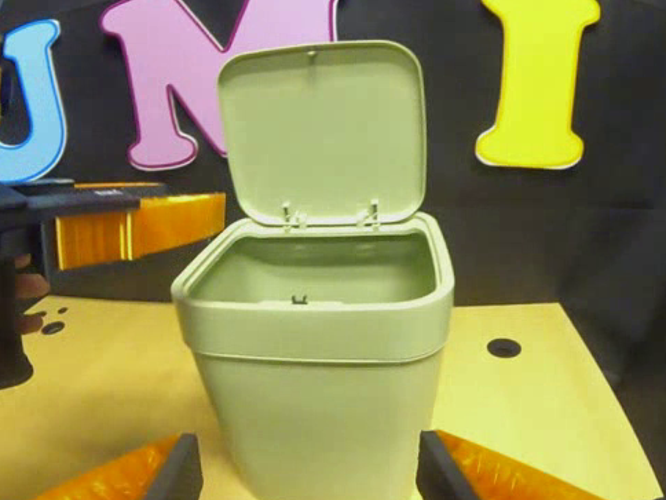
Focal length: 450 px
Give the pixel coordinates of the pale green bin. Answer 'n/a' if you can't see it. [315, 408]
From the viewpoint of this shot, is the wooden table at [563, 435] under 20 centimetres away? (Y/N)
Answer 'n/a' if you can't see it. N
